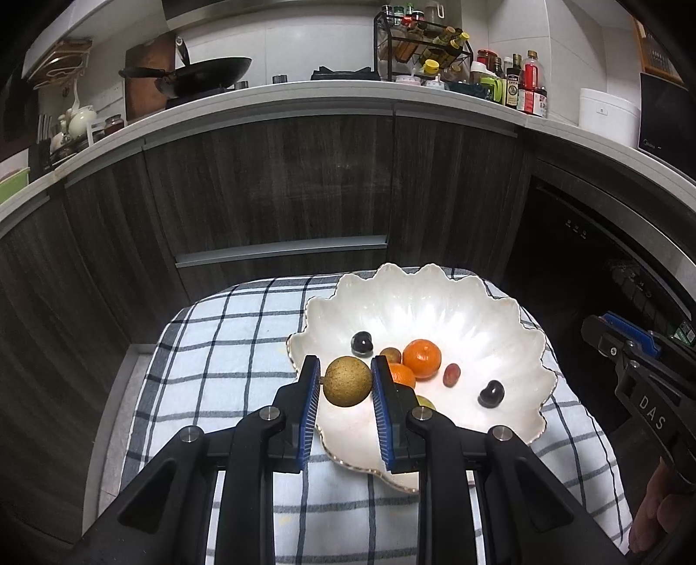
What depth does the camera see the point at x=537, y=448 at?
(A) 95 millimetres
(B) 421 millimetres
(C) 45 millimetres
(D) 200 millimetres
(D)
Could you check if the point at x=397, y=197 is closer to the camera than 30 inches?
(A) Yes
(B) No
(A)
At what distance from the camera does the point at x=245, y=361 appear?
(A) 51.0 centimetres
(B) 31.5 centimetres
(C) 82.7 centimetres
(B)
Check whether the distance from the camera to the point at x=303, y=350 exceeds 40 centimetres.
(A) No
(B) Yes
(A)
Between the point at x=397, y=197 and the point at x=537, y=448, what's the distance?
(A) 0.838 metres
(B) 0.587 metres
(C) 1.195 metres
(B)
